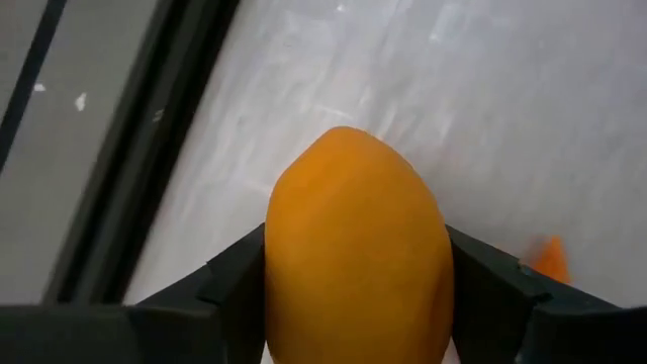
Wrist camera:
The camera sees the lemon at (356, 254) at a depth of 6.9 cm.
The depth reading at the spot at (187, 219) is 13.2 cm.
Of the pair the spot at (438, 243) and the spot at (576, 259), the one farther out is the spot at (576, 259).
